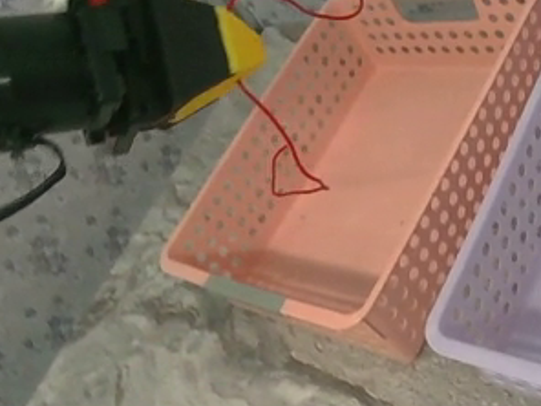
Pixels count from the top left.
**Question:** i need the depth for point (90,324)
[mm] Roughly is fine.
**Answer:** 713

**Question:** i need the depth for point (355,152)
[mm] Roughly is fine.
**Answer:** 634

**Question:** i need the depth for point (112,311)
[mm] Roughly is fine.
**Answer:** 706

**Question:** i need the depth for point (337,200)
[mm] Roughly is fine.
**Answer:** 609

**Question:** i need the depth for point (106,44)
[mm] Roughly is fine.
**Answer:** 340

